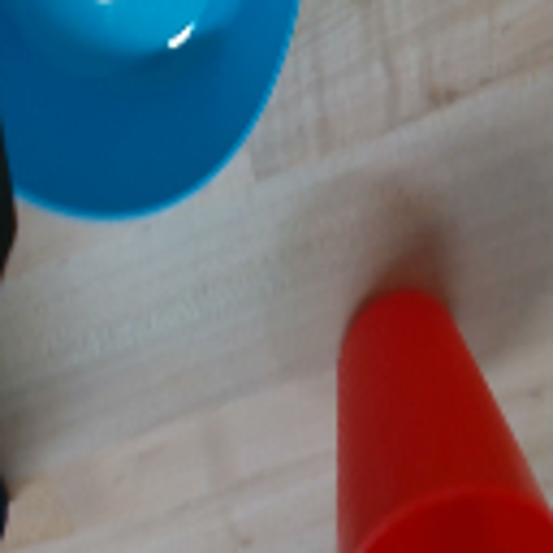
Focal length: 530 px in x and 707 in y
Query: Locate a blue bowl and estimate the distance from the camera (inches).
Result: x=131, y=97, 6.4 inches
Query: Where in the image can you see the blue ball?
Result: This image doesn't seem to have a blue ball in it.
Query: How much farther from the viewer is the spot at pixel x=378, y=105 than the red cup seen at x=434, y=421? Answer in inches. Answer in a sentence.
Result: The distance from the camera to the spot at pixel x=378, y=105 exceeds that to the red cup seen at x=434, y=421 by 1.1 inches.
